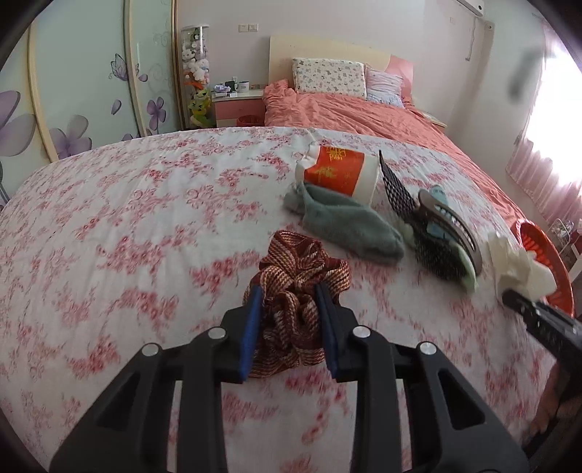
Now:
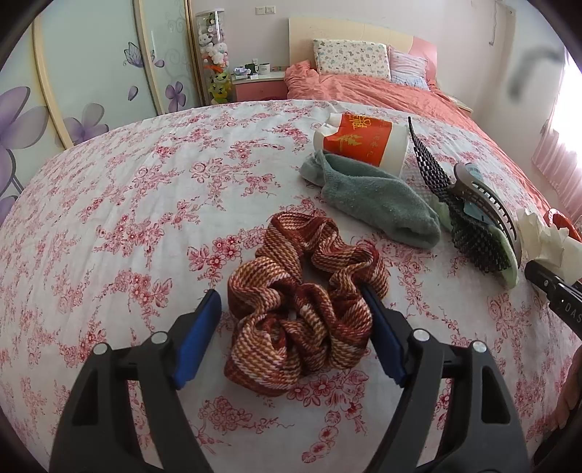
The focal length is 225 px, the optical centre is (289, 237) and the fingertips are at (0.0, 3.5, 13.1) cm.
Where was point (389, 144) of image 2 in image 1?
[361, 175]
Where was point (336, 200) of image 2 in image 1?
[315, 227]
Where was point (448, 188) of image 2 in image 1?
[413, 211]
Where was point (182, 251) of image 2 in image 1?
[184, 271]
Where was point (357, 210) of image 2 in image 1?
[333, 235]
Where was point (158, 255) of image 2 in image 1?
[162, 274]
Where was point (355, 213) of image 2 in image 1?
[331, 237]
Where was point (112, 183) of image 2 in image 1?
[108, 204]
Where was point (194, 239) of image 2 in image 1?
[195, 260]
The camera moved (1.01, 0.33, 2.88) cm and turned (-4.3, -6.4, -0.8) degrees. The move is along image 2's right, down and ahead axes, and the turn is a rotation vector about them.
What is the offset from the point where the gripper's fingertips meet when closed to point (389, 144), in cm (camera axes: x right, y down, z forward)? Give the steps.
In image 1: (361, 175)
Lens distortion: too large to triangulate
Depth ≈ 15.6 cm
Right of the camera ≈ 7.9 cm
Down from the camera ≈ -7.5 cm
Offset = (right, down, depth) - fingertips = (7.9, -7.5, 15.6) - (0.0, 3.5, 13.1) = (7.9, -11.0, 2.5) cm
Between the fingers? no
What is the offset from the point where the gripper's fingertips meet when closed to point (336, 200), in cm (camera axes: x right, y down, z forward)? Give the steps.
In image 1: (315, 227)
Lens distortion: small
With the camera's turn undone = (315, 227) rotated by (4.3, 6.4, 0.8) degrees = (341, 210)
Shift in y = 210 - 200 = 10 px
Pixels from centre = 210 - 237 = -27 px
Depth = (focal length · move down - pixels from centre · move ahead) / shift = (225 · 0.33 - (-27) · 2.88) / 10 = (74.25 - (-77.76)) / 10 = 152.01 / 10 = 15.2 cm
Right of the camera ≈ 3.3 cm
Down from the camera ≈ -2.6 cm
Offset = (right, down, depth) - fingertips = (3.3, -2.6, 15.2) - (0.0, 3.5, 13.1) = (3.3, -6.1, 2.1) cm
Between the fingers? no
